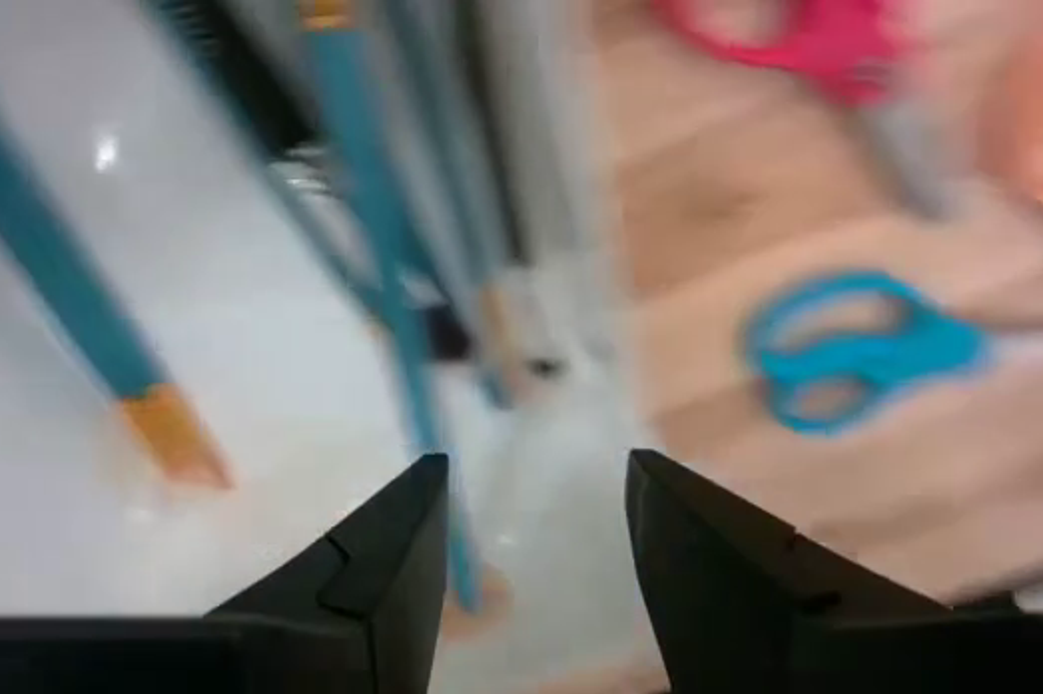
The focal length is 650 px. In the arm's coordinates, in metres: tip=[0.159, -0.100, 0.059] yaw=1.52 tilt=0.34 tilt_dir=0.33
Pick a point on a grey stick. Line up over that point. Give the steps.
Grey stick: at (515, 188)
Where the gripper would land: (483, 265)
Error right in the picture ≈ 0.008 m
Error up in the picture ≈ 0.020 m
Picture right, in the arm's axes = (cos(yaw), sin(yaw)) = (cos(1.52), sin(1.52)) = (0.051, 0.999)
Picture up, in the arm's axes = (-sin(yaw), cos(yaw)) = (-0.999, 0.051)
Move = error right · picture right + error up · picture up = 0.008 · (0.051, 0.999) + 0.020 · (-0.999, 0.051) = (-0.020, 0.009) m
Goal = tip + move = (0.159, -0.100) + (-0.020, 0.009) = (0.139, -0.091) m
Length of the move = √((-0.020)² + 0.009²) = 0.022 m
Lined up already (within 0.02 m)? 0.022 ≥ 0.02, so no
